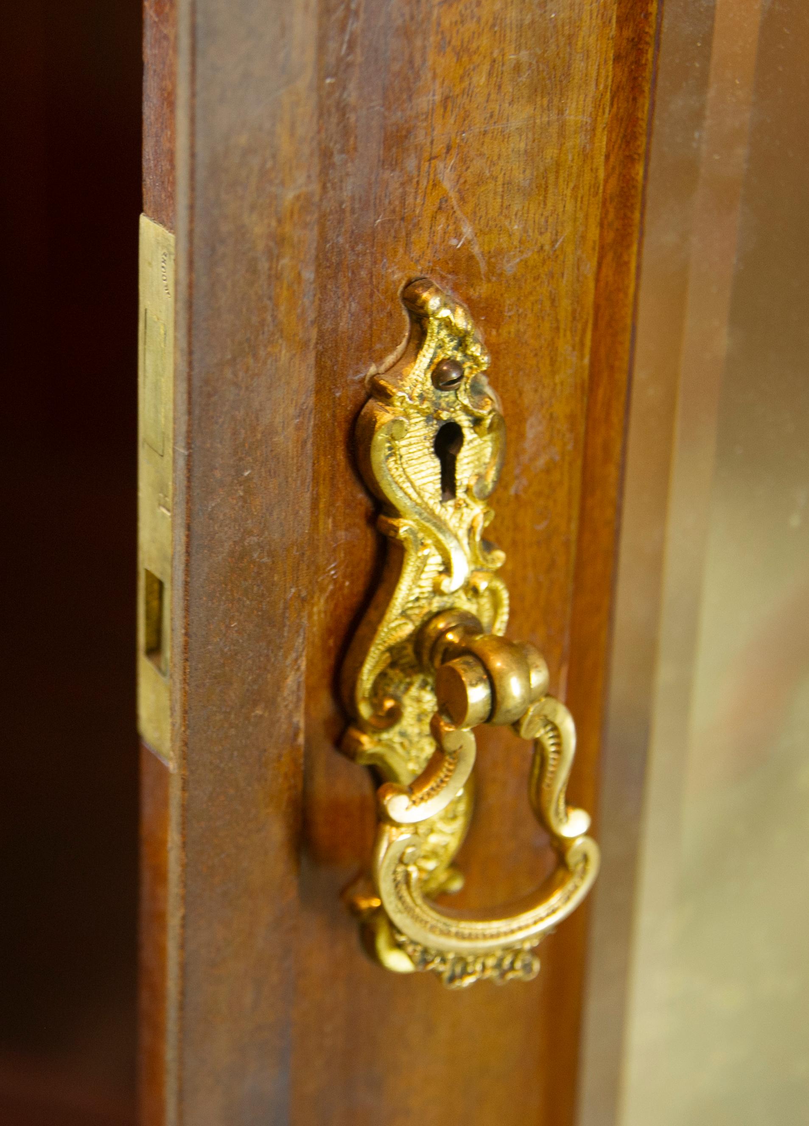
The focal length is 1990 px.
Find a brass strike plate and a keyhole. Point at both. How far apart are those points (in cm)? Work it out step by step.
Brass strike plate: pixel (155, 485), depth: about 30.8 cm
Keyhole: pixel (447, 456), depth: about 31.3 cm
Offset across the image: about 4.5 cm
Depth offset = 31.3 - 30.8 = 0.5 cm
Distance = sqrt(offset across the image^2 + depth offset^2) = sqrt(4.5^2 + 0.5^2) = 4.5 cm
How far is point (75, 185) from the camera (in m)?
0.349
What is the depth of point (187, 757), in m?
0.297
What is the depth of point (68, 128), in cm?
34.5
